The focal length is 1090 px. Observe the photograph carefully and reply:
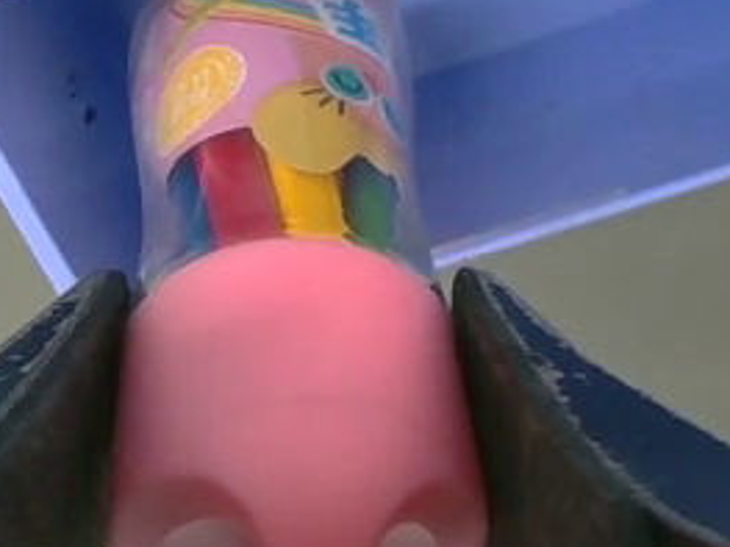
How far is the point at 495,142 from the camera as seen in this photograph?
0.698 feet

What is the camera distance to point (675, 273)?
0.909 feet

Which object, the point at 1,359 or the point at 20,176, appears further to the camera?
the point at 20,176

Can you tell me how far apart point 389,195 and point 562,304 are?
0.14 meters

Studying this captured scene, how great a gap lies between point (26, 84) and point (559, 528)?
12.8cm

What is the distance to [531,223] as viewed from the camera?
18.9 centimetres

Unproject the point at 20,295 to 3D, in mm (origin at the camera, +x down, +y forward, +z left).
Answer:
(5, 274, 87)

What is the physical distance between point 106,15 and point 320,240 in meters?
0.12

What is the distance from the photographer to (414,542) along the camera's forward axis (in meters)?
0.12

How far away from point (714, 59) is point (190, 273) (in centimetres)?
12.6

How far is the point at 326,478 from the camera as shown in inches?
4.45

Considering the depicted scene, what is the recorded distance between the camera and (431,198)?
0.20 m

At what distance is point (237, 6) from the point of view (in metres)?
0.17

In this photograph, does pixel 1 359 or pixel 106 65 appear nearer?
pixel 1 359

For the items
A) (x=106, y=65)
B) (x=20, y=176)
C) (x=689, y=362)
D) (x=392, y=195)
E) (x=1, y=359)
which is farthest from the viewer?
(x=689, y=362)

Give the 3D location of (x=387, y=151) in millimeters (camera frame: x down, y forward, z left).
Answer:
(-18, 159, -3)

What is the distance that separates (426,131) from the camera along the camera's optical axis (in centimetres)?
22.5

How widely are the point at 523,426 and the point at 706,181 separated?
0.09 metres

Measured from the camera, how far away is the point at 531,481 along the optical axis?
102 mm

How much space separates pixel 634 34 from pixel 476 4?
0.113 feet

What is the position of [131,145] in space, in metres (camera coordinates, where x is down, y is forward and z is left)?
(-0.027, 0.225, 0.049)

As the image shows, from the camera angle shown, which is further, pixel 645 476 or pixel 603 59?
pixel 603 59

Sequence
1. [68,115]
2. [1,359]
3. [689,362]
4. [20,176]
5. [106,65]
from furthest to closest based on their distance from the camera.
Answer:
[689,362] → [106,65] → [68,115] → [20,176] → [1,359]
